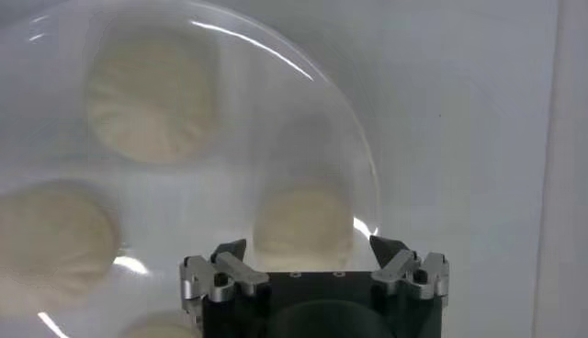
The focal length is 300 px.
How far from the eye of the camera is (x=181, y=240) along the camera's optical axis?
0.229 m

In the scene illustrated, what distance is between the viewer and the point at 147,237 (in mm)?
223

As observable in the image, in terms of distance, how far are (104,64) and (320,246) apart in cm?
20.7

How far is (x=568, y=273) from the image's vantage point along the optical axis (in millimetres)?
350

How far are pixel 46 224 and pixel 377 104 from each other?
0.888ft

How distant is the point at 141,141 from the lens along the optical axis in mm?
215

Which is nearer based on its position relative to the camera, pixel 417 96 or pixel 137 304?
pixel 137 304

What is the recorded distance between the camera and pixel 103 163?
210 millimetres

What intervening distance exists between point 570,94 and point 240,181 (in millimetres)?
375

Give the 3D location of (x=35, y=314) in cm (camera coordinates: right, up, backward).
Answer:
(-17.9, -9.6, -20.6)

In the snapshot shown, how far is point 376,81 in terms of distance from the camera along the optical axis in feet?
0.890

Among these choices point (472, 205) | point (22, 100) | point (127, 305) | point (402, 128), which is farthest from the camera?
point (472, 205)

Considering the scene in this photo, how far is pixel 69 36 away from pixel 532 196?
444 millimetres

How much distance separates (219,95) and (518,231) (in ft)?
1.135

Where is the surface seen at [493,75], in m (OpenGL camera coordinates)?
(0.202, 0.101, -0.307)

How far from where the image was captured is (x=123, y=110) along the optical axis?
209mm

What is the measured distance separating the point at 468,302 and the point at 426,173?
153mm

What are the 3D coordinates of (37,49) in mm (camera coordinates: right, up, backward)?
(-157, 76, -182)

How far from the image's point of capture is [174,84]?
0.704 ft

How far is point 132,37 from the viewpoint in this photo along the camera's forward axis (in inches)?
7.80

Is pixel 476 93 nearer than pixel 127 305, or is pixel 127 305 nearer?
pixel 127 305

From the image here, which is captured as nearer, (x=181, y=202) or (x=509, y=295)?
(x=181, y=202)

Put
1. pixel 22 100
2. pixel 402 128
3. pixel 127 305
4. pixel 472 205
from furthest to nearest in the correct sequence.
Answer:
pixel 472 205
pixel 402 128
pixel 127 305
pixel 22 100
